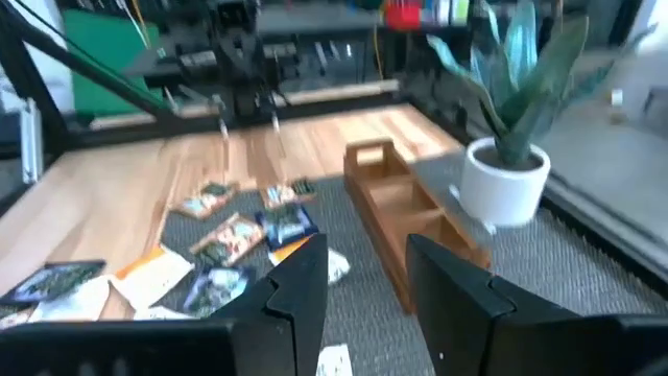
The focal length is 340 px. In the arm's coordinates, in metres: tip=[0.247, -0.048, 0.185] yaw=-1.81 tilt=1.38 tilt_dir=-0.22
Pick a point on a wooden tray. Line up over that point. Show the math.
Wooden tray: pixel (401, 198)
Spot straight below the gripper: below the image
Offset right in the image ≈ 0.055 m
Offset up in the image ≈ 0.287 m
Image right, in the arm's axes = (cos(yaw), sin(yaw)) = (cos(-1.81), sin(-1.81)) = (-0.237, -0.972)
Image up, in the arm's axes = (-sin(yaw), cos(yaw)) = (0.972, -0.237)
Move = offset right × image right + offset up × image up = 0.055 × (-0.237, -0.972) + 0.287 × (0.972, -0.237) = (0.266, -0.121) m
Target = tip + move = (0.247, -0.048) + (0.266, -0.121) = (0.513, -0.169) m
Distance to move = √(0.266² + (-0.121)²) = 0.292 m
Lined up before moving (within 0.02 m)? 0.292 ≥ 0.02, so no
